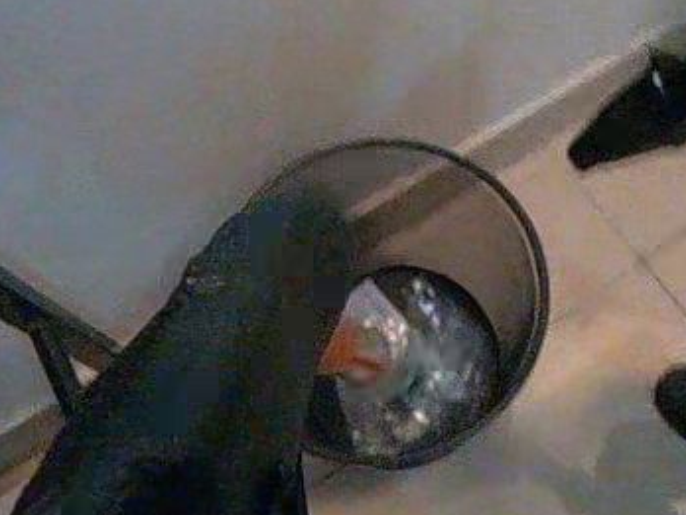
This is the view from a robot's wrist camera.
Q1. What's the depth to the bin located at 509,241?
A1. Its depth is about 71 cm.

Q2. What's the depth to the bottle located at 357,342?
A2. Its depth is about 82 cm.

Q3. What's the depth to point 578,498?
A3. Its depth is about 79 cm.

